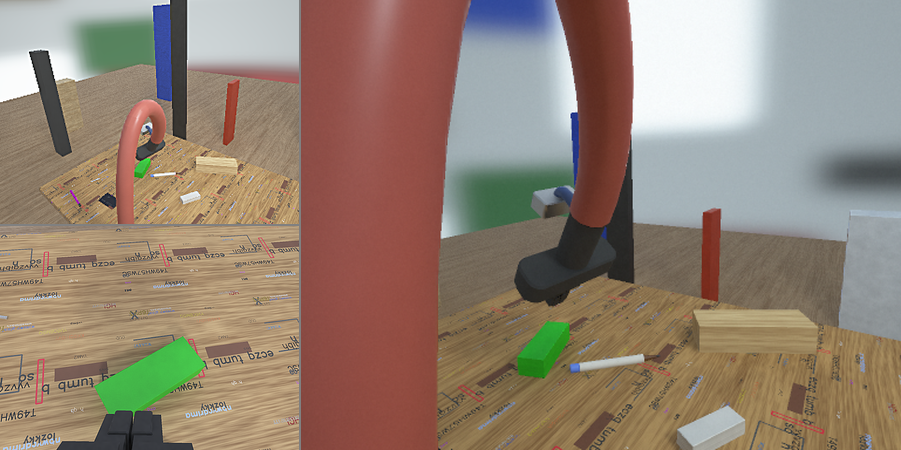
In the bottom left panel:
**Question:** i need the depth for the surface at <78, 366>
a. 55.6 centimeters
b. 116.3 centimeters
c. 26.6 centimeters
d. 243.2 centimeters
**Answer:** c.

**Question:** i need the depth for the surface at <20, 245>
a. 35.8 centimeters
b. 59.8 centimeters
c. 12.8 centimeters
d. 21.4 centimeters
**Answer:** a.

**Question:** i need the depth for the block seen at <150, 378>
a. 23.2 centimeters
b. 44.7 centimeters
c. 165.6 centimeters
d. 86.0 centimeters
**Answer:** a.

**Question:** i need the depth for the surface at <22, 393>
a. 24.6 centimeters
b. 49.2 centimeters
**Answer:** a.

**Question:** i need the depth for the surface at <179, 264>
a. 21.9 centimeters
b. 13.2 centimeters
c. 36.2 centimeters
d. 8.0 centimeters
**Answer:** c.

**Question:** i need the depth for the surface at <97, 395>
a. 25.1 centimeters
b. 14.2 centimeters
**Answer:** a.

